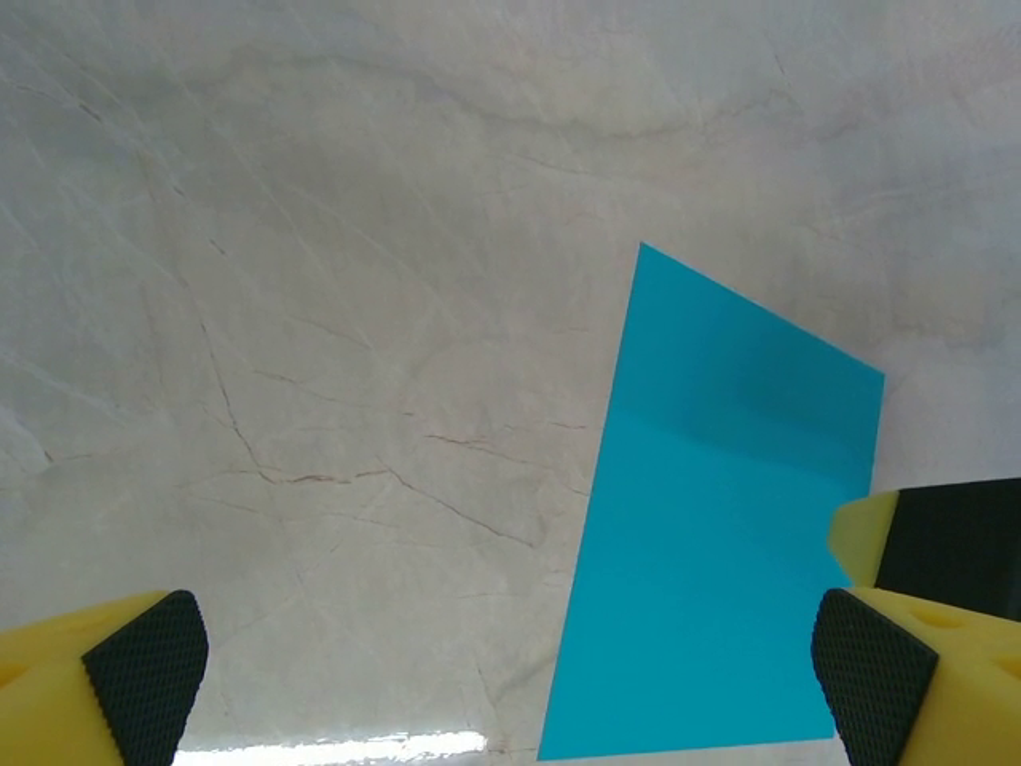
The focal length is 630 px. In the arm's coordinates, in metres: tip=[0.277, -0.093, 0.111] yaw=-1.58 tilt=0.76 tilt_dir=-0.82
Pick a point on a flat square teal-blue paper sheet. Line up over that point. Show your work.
Flat square teal-blue paper sheet: at (718, 543)
Where the gripper would land: (309, 527)
Offset right in the image ≈ 0.172 m
Offset up in the image ≈ -0.025 m
Image right, in the arm's axes = (cos(yaw), sin(yaw)) = (cos(-1.58), sin(-1.58)) = (-0.009, -1.000)
Image up, in the arm's axes = (-sin(yaw), cos(yaw)) = (1.000, -0.009)
Move = offset right × image right + offset up × image up = 0.172 × (-0.009, -1.000) + (-0.025) × (1.000, -0.009) = (-0.027, -0.172) m
Target = tip + move = (0.277, -0.093) + (-0.027, -0.172) = (0.250, -0.265) m
Length of the move = √((-0.027)² + (-0.172)²) = 0.174 m
Lined up before the move (within 0.02 m)? 0.174 ≥ 0.02, so no
